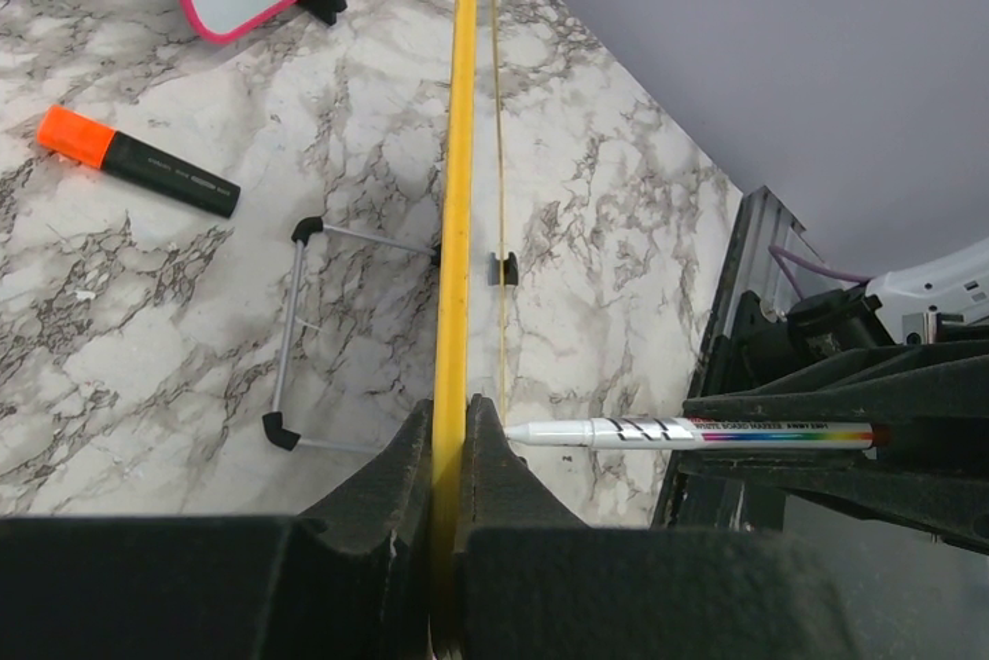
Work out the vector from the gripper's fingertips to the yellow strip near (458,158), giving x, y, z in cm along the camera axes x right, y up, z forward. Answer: (0.1, 6.2, -0.6)
